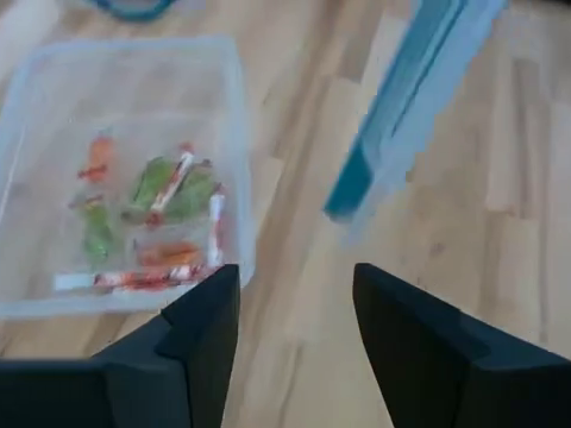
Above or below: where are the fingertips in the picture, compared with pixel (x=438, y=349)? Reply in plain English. In the picture, the fingertips are above pixel (x=438, y=349).
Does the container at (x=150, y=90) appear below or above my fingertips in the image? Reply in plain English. The container at (x=150, y=90) appears above the fingertips in the image.
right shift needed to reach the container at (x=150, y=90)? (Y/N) N
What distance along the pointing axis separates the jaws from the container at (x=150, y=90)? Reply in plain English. About 326 mm, forward only.
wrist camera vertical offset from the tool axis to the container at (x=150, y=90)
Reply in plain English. Roughly 41 mm up.
